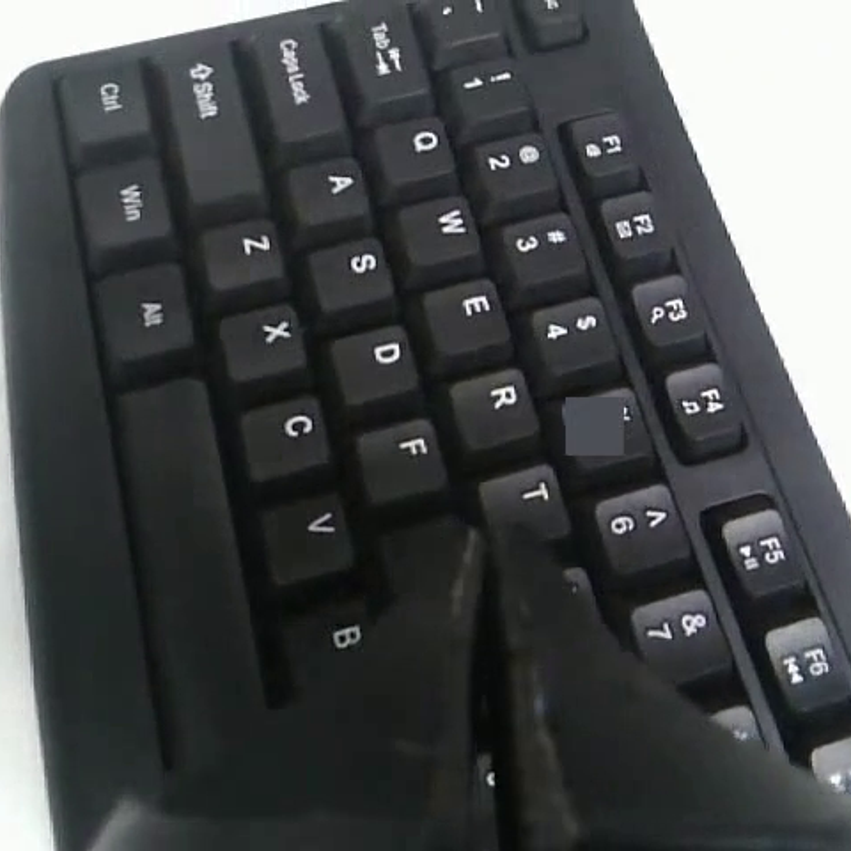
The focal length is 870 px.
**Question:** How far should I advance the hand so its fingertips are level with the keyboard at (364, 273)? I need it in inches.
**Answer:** Roughly 2.5 inches ahead of the tips.

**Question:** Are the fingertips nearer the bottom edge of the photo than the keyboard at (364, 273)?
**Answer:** Yes.

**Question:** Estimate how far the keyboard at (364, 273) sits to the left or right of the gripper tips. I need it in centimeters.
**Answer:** Looks like 2.2 centimeters left.

